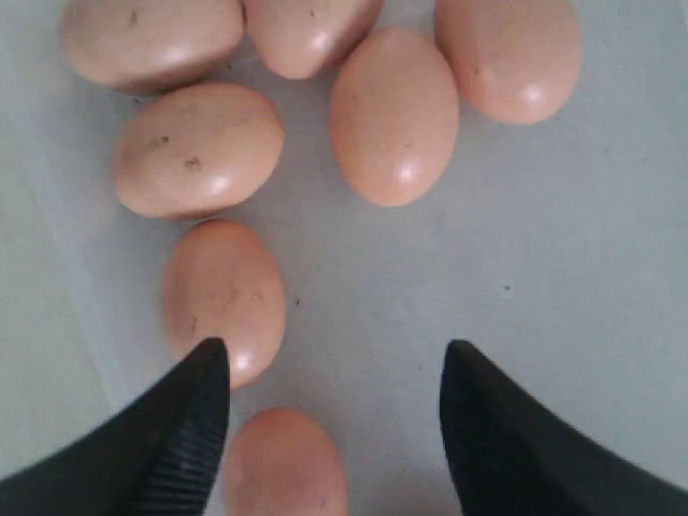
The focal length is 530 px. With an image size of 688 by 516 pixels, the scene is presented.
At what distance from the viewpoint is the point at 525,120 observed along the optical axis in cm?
17.3

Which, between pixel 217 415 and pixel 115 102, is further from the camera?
pixel 115 102

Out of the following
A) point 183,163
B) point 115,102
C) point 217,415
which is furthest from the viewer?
point 115,102

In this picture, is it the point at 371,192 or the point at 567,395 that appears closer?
the point at 371,192

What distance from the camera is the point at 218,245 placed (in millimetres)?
169

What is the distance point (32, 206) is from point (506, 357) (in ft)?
0.632

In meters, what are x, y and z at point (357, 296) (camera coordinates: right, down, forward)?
(0.006, 0.024, 0.209)

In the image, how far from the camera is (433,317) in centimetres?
21.1

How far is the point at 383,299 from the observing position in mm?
209

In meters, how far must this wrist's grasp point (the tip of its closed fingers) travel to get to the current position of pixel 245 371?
0.056

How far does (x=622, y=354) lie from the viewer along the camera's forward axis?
218mm

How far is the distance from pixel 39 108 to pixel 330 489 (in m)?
0.172

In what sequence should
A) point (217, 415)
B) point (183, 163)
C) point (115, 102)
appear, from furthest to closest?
point (115, 102) → point (183, 163) → point (217, 415)

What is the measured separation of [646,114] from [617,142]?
16 millimetres

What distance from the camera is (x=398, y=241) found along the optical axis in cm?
20.8

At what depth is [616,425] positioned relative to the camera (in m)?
0.220

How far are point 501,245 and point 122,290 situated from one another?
0.489ft

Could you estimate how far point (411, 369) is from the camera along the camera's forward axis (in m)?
0.212

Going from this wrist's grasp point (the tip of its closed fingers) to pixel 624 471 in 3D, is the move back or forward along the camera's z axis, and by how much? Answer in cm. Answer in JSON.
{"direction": "back", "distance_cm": 4.9}

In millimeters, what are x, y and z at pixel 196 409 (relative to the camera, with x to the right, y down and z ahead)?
(-25, 30, 93)

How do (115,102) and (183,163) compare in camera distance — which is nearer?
(183,163)

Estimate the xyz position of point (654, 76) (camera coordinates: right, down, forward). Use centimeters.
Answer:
(12.2, -6.3, 21.0)

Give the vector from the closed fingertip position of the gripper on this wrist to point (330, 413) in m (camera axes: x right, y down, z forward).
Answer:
(-0.004, 0.039, 0.091)

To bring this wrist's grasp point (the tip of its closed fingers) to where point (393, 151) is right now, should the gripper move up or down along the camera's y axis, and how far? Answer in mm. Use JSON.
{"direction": "up", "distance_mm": 58}

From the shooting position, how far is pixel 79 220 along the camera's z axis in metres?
0.202

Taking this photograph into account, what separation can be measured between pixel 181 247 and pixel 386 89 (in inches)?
3.21

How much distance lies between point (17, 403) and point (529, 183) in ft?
0.709
